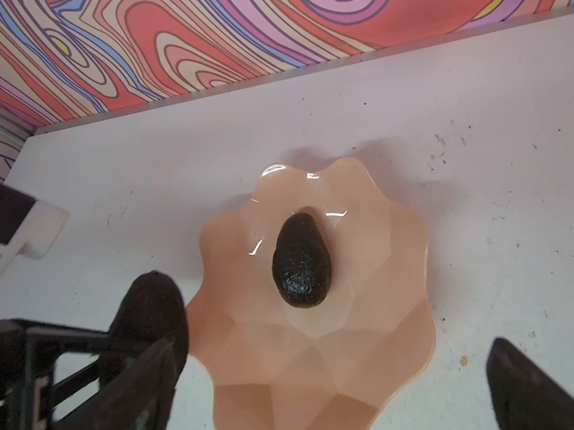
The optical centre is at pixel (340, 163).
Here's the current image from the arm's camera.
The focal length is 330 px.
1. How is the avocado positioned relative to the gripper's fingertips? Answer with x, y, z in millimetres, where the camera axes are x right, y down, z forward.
[-26, 33, 229]
